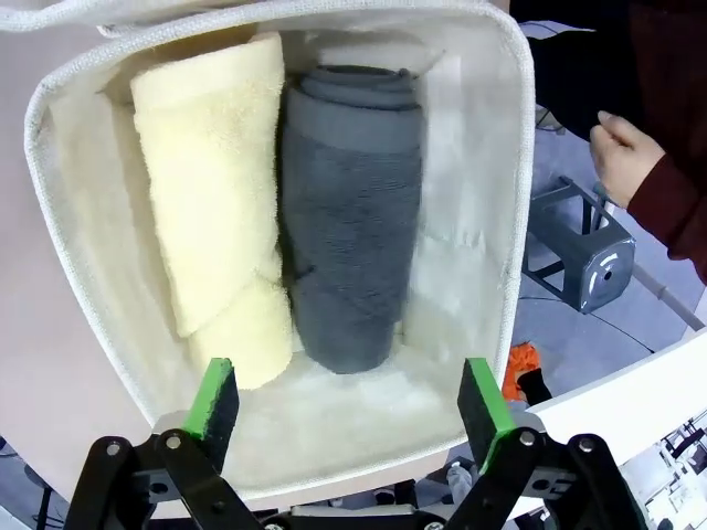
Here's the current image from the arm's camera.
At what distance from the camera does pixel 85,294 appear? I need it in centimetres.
15.5 centimetres
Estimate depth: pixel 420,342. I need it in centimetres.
33.9 centimetres
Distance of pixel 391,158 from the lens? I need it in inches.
7.6 inches
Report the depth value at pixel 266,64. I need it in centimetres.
16.5 centimetres
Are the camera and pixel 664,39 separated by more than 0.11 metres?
yes
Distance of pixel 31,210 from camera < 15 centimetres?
no
